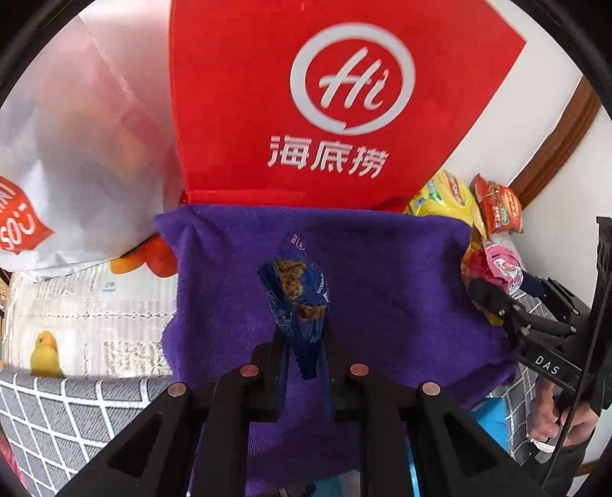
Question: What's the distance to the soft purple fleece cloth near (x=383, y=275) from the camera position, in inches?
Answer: The camera sees the soft purple fleece cloth near (x=383, y=275) at a depth of 8.9 inches.

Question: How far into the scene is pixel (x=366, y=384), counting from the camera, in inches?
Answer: The z-distance from the camera to pixel (x=366, y=384) is 2.6 inches.

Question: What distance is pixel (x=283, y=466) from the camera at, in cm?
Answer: The estimated depth of pixel (x=283, y=466) from the camera is 11.2 centimetres.

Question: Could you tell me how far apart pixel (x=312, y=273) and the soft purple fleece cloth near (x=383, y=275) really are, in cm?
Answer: In the real scene, pixel (x=312, y=273) and the soft purple fleece cloth near (x=383, y=275) are separated by 14.7 centimetres, point to point.

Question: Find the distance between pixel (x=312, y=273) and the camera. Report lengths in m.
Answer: Looking through the camera, pixel (x=312, y=273) is about 0.103 metres away.

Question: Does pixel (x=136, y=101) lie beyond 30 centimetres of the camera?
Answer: No.

